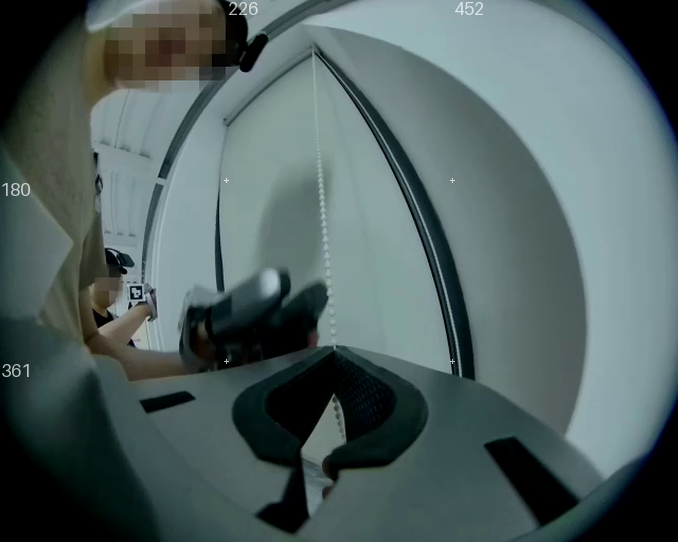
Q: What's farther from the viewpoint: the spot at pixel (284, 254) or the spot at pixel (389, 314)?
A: The spot at pixel (284, 254) lies farther out.
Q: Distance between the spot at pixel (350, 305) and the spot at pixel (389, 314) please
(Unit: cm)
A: They're about 8.4 centimetres apart.
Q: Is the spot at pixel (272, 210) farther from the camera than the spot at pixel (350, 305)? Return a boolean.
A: true
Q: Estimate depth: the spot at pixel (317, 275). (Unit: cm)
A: It's about 37.7 centimetres away.
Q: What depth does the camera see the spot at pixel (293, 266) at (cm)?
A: The spot at pixel (293, 266) sits about 41.0 centimetres away.
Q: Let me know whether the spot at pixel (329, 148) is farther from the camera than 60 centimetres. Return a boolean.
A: false
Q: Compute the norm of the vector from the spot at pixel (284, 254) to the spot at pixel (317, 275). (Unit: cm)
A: Looks like 12.4 centimetres.
